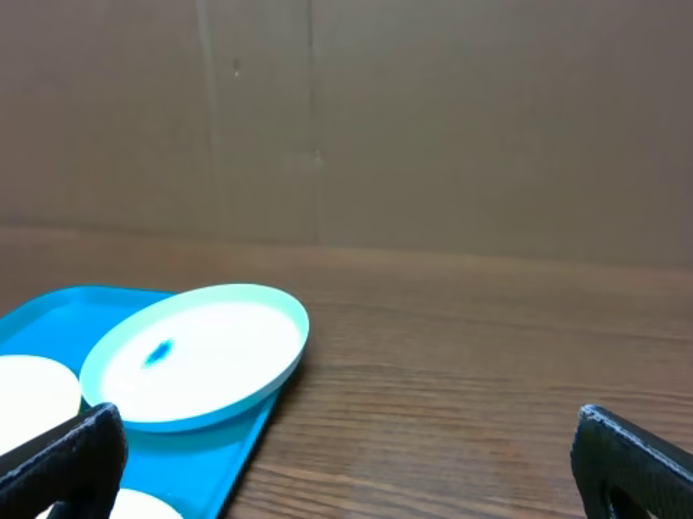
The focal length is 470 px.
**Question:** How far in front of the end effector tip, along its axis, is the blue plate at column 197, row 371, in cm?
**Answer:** 24.6

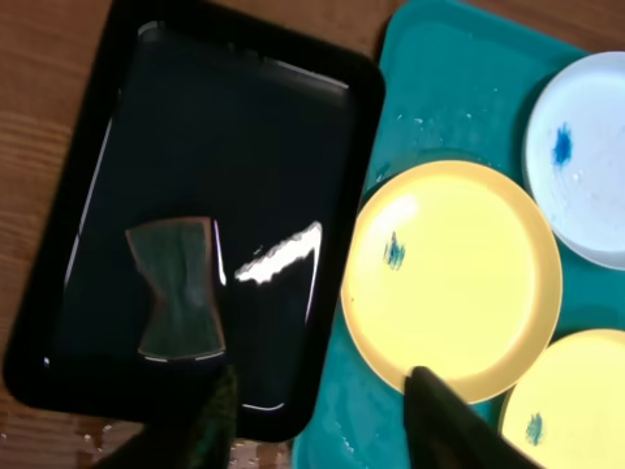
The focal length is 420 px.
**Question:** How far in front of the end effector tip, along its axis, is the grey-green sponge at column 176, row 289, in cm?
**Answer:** 16.1

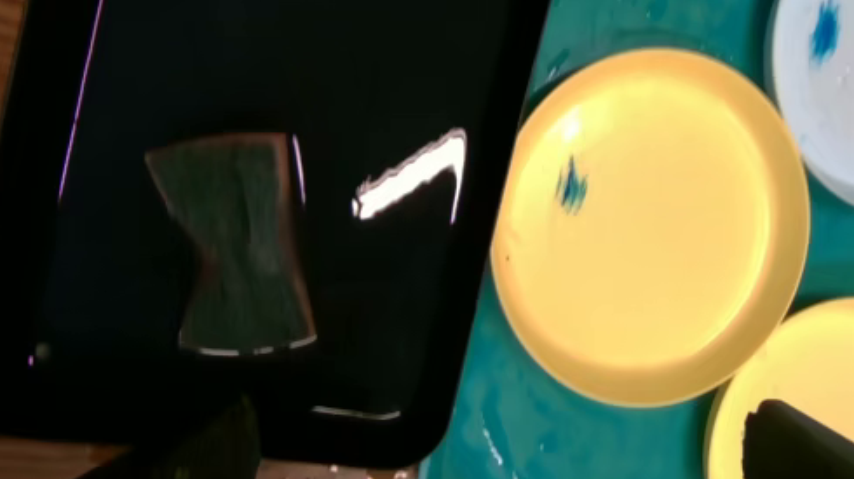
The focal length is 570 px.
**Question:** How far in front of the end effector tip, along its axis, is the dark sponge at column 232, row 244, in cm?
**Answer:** 13.6

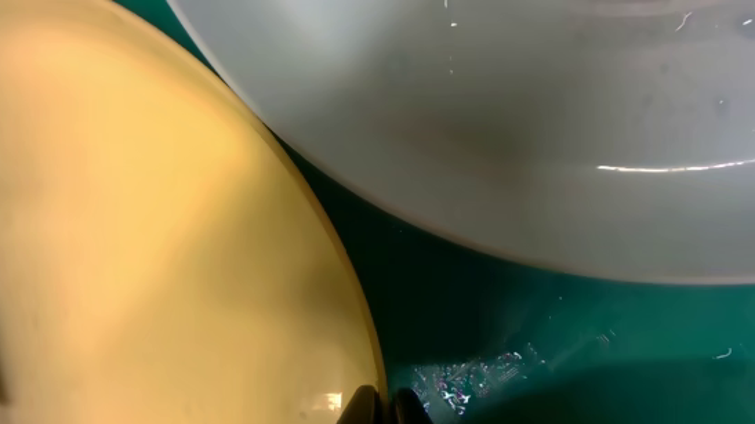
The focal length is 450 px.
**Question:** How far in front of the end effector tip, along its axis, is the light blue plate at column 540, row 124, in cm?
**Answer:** 1.7

